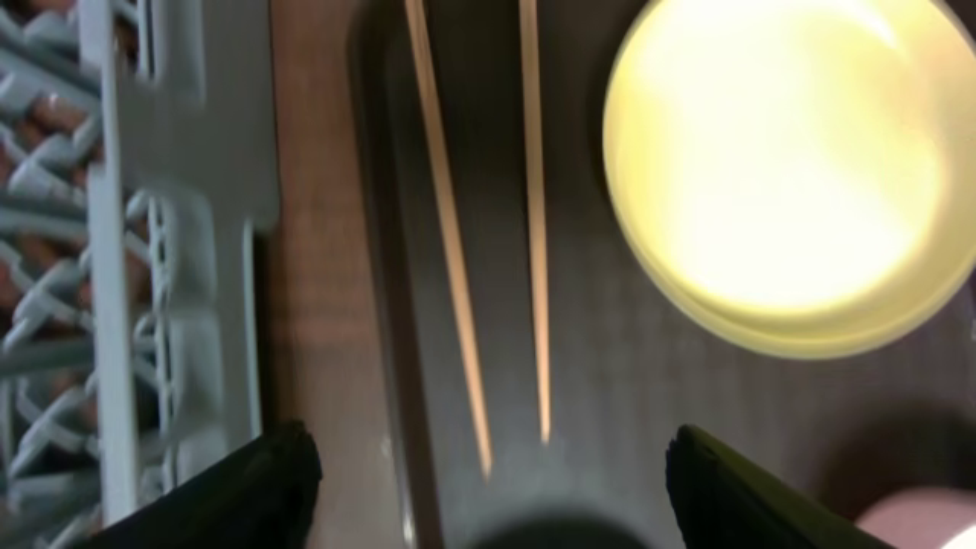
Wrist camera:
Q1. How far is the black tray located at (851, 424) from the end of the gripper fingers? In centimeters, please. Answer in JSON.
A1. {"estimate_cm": 22.9}

